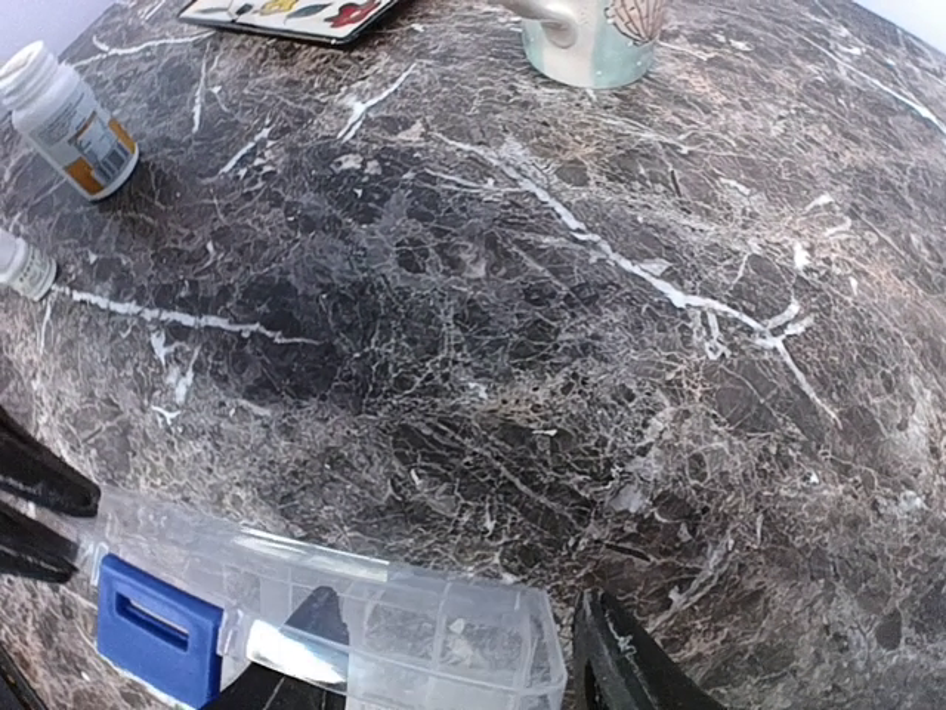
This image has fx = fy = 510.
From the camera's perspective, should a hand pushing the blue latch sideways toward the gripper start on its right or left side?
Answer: Left
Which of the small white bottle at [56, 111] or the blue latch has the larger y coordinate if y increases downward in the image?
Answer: The blue latch
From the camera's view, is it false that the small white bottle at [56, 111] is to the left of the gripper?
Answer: No
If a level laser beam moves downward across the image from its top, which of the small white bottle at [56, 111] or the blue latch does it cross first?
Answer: The small white bottle
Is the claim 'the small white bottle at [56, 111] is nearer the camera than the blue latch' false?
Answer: Yes
